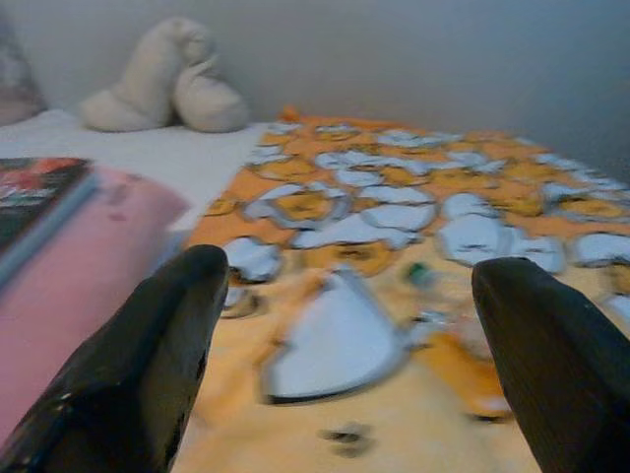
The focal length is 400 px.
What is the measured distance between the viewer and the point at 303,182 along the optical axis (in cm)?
75.0

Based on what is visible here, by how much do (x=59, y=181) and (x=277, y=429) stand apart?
0.288 m

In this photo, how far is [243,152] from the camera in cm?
94.1

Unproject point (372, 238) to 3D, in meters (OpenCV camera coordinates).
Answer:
(0.074, 0.003, 0.545)

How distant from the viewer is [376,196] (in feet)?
2.292

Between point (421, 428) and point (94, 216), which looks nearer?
point (421, 428)

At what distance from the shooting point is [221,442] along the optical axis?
22.0 centimetres

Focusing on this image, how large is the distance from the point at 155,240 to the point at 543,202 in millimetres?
612

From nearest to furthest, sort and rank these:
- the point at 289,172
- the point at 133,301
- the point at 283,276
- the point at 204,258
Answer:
the point at 133,301 < the point at 204,258 < the point at 283,276 < the point at 289,172

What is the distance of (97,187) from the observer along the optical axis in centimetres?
39.3

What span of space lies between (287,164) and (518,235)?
0.476 metres

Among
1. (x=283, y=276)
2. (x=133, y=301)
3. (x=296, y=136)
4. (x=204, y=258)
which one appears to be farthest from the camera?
(x=296, y=136)

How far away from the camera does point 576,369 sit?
6.3 cm

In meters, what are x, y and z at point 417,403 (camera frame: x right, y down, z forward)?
(0.060, 0.100, 0.241)

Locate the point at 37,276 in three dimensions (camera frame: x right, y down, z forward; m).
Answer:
(-0.198, 0.028, 0.284)

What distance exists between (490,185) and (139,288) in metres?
0.777

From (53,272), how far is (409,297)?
313 mm

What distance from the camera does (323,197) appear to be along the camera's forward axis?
2.240ft

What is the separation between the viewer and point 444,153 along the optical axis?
0.959m

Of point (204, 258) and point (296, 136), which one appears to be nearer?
point (204, 258)

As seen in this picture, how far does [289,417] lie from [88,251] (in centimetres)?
21.8

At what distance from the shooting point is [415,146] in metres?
1.008

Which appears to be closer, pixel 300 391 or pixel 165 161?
pixel 300 391
